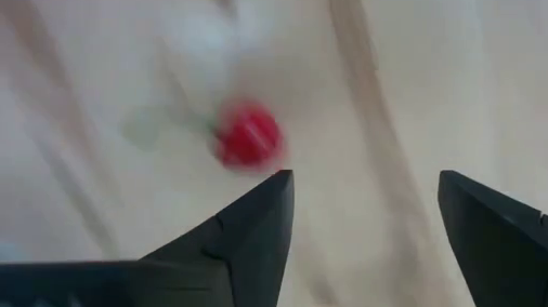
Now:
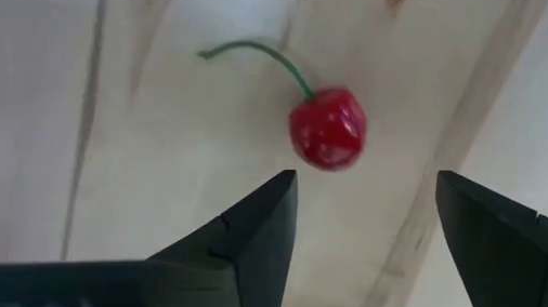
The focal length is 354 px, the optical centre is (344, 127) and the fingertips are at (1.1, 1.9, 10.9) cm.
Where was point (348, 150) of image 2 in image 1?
[270, 150]
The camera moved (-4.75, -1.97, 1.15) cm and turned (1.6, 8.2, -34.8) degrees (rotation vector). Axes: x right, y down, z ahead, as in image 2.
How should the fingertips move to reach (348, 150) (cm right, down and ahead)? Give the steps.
Same point in image 1: (270, 150)
Lens distortion: small
With the camera's turn undone = (270, 150) rotated by (-1.6, -8.2, 34.8) degrees = (215, 97)
Parallax in x = 215 - 348 = -133 px
Pixels from centre = 215 - 344 = -129 px
Depth = (focal length * move right - pixels from centre * move ahead) / parallax = (354 * (-4.75) - (-129) * 1.15) / (-133) = (-1681.5 - (-148.35)) / (-133) = -1533.15 / (-133) = 11.5 cm
Right of the camera = (x - centre x) * depth / focal length = (348 - 344) * 11.5 / 354 = 0.1 cm
Down from the camera = (y - centre y) * depth / focal length = (150 - 127) * 11.5 / 354 = 0.7 cm
Offset = (right, down, depth) - fingertips = (0.1, 0.7, 11.5) - (1.1, 1.9, 10.9) = (-1.0, -1.2, 0.6) cm
If I closed now, would that point be between the fingertips? maybe
